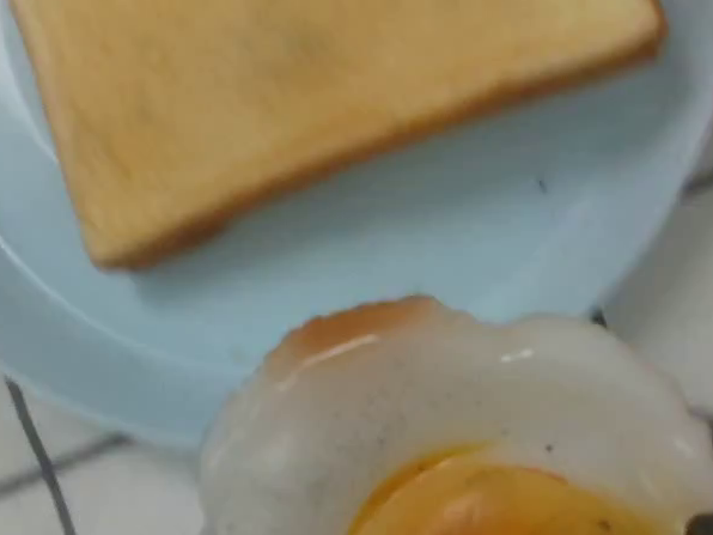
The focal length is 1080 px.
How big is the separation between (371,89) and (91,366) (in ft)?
0.260

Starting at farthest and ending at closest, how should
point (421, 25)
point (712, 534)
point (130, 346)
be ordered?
point (130, 346) > point (421, 25) > point (712, 534)

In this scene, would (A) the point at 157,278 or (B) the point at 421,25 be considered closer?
(B) the point at 421,25

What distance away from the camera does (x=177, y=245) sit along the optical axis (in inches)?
8.66

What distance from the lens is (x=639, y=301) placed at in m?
0.221

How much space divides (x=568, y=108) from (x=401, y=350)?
0.393ft

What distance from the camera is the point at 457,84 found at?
204 millimetres

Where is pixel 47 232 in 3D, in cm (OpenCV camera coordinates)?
(-6.6, -0.7, 23.1)

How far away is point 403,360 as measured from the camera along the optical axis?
4.61 inches

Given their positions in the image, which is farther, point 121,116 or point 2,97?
point 2,97

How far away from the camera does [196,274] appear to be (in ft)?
0.747

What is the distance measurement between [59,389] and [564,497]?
128 mm

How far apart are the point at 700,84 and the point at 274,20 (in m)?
0.081

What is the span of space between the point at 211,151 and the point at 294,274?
32mm

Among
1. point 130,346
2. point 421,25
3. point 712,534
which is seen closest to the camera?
point 712,534

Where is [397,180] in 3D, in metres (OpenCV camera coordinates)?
(0.009, -0.018, 0.226)

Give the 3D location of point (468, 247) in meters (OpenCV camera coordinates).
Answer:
(0.023, -0.004, 0.223)

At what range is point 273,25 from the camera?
8.25 inches

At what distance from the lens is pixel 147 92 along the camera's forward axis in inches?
8.40

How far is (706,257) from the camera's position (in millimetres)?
221

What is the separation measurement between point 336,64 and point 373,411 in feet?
0.347

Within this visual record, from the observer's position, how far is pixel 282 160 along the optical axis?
208 mm

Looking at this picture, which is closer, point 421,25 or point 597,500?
point 597,500
